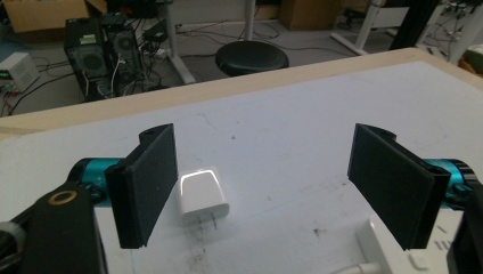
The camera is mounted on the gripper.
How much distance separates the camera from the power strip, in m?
0.202 m
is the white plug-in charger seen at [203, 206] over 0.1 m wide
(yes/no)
No
